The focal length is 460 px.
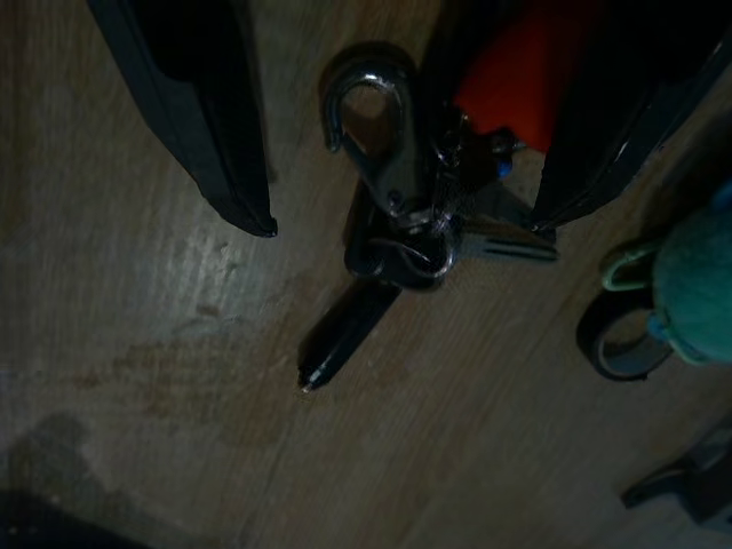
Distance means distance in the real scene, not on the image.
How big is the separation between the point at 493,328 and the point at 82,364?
155 millimetres

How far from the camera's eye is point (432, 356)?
0.635 feet

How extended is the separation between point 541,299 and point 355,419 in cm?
9.7

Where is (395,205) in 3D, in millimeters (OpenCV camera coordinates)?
(8, -22, 132)

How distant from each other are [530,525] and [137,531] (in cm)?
26.7

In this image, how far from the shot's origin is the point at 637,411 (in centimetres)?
27.2

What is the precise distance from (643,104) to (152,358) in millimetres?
155

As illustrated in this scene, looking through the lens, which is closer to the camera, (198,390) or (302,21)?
(302,21)

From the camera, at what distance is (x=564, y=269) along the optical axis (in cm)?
18.2

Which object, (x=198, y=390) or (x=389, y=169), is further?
(x=198, y=390)

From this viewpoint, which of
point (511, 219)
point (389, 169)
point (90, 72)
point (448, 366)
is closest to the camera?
point (90, 72)

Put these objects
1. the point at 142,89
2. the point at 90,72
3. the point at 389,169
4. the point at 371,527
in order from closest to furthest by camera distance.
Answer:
1. the point at 142,89
2. the point at 90,72
3. the point at 389,169
4. the point at 371,527

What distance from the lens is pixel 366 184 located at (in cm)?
13.4

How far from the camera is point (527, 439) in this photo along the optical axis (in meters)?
0.256

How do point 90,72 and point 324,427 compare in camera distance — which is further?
point 324,427

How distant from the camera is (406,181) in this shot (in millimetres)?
127

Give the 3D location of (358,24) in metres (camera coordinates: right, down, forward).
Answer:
(-0.002, -0.063, 0.110)

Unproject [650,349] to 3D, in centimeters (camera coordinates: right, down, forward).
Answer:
(13.4, 3.2, 21.2)

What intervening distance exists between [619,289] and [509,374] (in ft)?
0.206

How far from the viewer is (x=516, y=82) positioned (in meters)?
0.105

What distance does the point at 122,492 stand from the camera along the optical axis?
7.50 inches

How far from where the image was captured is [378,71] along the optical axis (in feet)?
0.370

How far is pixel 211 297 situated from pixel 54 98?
2.70 inches
